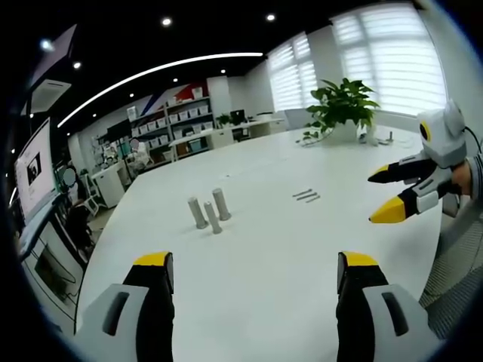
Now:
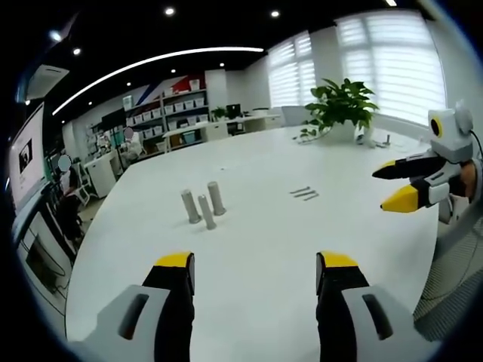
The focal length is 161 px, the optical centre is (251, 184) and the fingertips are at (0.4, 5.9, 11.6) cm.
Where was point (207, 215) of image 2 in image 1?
[213, 220]
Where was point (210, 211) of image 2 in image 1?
[216, 216]
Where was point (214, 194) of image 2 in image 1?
[219, 201]
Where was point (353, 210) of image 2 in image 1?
[355, 211]
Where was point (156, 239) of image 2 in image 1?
[165, 244]
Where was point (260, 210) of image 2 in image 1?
[264, 213]
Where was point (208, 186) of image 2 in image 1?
[213, 193]
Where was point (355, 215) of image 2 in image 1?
[356, 215]
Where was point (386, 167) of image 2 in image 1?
[379, 173]
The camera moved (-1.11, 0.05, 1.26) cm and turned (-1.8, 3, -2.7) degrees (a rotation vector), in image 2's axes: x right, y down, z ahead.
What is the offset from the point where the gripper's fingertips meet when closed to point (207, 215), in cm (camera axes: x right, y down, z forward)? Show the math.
In image 1: (213, 220)
Lens distortion: small
Without the rotation = (213, 220) rotated by (1.8, -3, 2.7) degrees = (203, 213)
Shift in x = 203 - 207 = -4 px, too small to triangulate
Depth ≈ 26.2 cm
Right of the camera ≈ -7.4 cm
Down from the camera ≈ 5.2 cm
Offset = (right, down, depth) - fingertips = (-7.4, 5.2, 26.2) - (0.4, 5.9, 11.6) = (-7.8, -0.7, 14.6) cm
If I closed now, would that point be between the fingertips? no
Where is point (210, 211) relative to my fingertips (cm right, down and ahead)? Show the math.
In image 1: (216, 216)
Lens distortion: small
Without the rotation = (216, 216) rotated by (1.8, -3, 2.7) degrees = (206, 209)
Shift in x = 206 - 210 = -4 px, too small to triangulate
Depth ≈ 26.4 cm
Right of the camera ≈ -7.0 cm
Down from the camera ≈ 4.6 cm
Offset = (right, down, depth) - fingertips = (-7.0, 4.6, 26.4) - (0.4, 5.9, 11.6) = (-7.4, -1.3, 14.8) cm
If I closed now, would that point be between the fingertips? no
